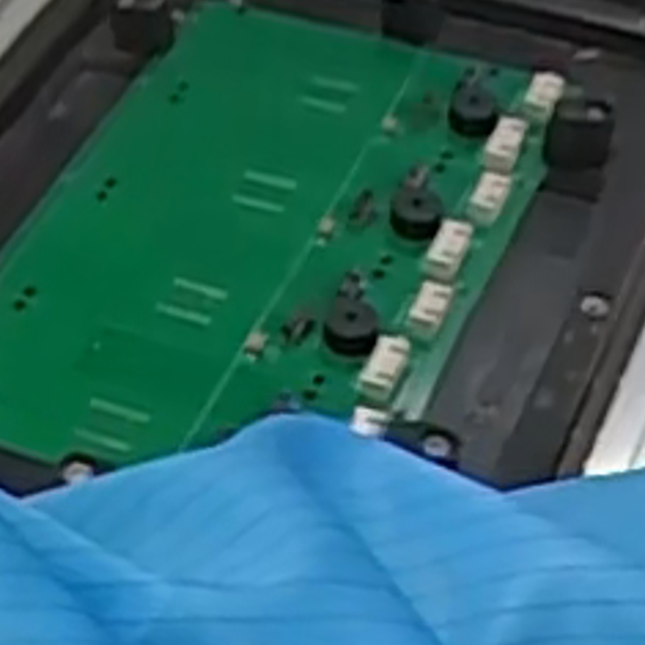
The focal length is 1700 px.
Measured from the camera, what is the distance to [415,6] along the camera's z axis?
51.7cm

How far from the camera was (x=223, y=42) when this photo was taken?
0.519 metres

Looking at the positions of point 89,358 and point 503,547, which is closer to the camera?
point 503,547

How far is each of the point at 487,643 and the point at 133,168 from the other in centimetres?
23.6

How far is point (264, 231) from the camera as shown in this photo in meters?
0.454

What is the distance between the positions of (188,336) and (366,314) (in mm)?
45

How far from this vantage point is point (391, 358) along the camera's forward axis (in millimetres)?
414

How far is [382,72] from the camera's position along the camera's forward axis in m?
0.508

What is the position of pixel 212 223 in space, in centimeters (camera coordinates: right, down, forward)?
(-2.9, -2.6, 44.9)

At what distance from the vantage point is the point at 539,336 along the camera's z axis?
1.399 ft

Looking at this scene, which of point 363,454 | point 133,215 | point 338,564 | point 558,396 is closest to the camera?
point 338,564

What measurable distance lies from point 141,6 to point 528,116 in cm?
11.9

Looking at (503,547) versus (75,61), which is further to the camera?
(75,61)

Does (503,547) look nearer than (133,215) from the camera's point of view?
Yes

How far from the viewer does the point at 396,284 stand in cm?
44.1

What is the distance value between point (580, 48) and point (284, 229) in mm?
122

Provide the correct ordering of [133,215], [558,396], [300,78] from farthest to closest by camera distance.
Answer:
[300,78] > [133,215] > [558,396]

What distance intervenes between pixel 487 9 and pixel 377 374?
0.560ft

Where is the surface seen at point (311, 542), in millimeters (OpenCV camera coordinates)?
(-2, 33, 252)

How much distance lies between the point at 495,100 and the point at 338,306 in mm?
98

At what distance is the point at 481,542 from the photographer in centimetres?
27.2

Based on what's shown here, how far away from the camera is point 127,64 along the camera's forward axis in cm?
51.1

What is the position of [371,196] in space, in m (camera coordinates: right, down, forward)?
(0.013, -0.034, 0.468)
